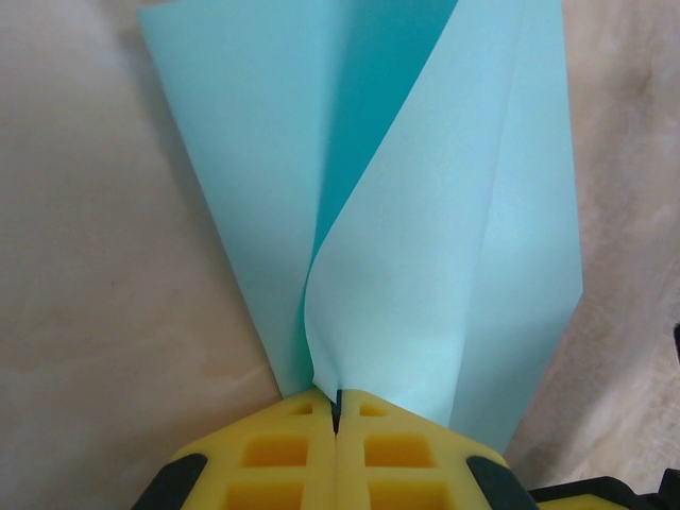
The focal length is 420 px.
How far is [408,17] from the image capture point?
7.6 cm

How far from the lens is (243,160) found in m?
0.07

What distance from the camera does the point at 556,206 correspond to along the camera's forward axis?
12.9 cm

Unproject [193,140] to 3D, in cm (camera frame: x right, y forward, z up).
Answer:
(-2.1, 6.4, 1.8)

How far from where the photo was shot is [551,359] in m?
0.15

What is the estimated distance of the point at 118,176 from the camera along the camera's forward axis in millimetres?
61

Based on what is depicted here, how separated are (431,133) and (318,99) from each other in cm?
2.5

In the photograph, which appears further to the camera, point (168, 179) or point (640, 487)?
point (640, 487)

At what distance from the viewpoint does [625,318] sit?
0.612ft

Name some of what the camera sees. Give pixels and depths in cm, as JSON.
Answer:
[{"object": "paper plane", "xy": [425, 213], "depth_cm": 8.8}]

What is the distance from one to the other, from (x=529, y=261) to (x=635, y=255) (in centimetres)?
8.3

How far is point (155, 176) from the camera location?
63mm

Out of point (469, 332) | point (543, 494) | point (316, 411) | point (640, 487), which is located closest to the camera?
point (316, 411)

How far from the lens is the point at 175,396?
0.244 feet

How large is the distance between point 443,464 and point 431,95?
66mm

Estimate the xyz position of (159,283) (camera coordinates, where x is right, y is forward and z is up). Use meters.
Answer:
(-0.028, 0.068, -0.004)

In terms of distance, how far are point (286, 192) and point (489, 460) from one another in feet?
0.18

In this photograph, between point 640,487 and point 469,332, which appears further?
point 640,487
